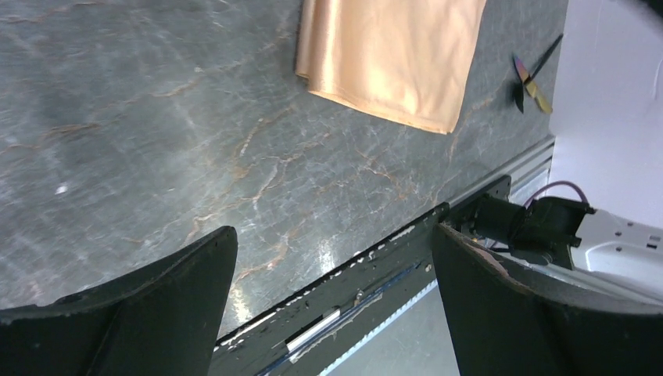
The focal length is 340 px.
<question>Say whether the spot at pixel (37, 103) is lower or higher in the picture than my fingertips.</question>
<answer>higher</answer>
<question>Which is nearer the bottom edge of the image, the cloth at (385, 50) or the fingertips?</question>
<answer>the fingertips</answer>
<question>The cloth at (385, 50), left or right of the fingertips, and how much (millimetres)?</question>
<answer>49 to the right</answer>
